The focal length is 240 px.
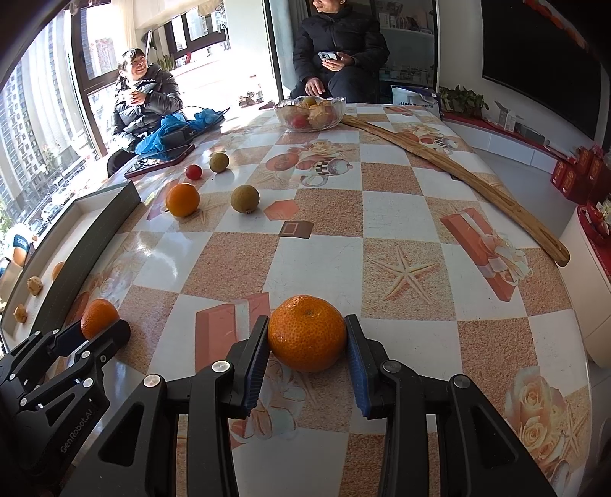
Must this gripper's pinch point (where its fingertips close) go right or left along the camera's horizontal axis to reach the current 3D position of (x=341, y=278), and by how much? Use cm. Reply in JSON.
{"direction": "right", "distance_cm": 2.1}

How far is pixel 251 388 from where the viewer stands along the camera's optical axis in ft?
0.228

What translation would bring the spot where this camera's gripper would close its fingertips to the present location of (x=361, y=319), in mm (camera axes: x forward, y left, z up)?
(2, -30, 3)

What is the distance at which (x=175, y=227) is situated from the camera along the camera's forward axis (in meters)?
0.210

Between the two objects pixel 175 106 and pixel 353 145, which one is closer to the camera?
pixel 353 145

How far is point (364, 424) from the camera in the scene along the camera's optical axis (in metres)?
0.091

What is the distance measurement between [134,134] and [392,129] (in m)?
1.520

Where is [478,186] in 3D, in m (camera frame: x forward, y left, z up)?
(0.195, -0.183, 0.080)

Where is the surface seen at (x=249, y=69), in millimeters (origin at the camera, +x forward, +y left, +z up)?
(1125, 382, 1250)

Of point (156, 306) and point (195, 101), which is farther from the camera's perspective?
point (195, 101)

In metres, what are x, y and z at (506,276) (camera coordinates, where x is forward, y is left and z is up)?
(0.133, -0.151, -0.012)

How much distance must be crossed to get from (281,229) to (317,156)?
14.1 centimetres

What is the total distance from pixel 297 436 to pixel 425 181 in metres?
0.252

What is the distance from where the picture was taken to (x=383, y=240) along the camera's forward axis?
0.557 ft

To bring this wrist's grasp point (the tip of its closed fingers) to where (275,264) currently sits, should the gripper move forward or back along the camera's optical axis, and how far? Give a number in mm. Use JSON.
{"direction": "forward", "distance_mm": 35}

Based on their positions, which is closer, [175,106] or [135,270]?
[135,270]

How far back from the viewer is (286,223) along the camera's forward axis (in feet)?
0.633

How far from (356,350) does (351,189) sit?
170 millimetres

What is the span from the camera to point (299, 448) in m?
0.086

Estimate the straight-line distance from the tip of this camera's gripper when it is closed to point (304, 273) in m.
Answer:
0.040

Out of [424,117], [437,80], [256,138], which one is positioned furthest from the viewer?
[437,80]

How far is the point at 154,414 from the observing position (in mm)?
46

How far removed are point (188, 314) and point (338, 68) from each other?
46.93 inches

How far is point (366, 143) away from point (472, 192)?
16.6cm

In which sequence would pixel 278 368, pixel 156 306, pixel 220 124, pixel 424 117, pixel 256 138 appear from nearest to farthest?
pixel 278 368 → pixel 156 306 → pixel 256 138 → pixel 424 117 → pixel 220 124

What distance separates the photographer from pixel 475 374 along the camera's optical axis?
0.315 feet

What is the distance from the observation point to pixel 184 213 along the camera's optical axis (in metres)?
0.210
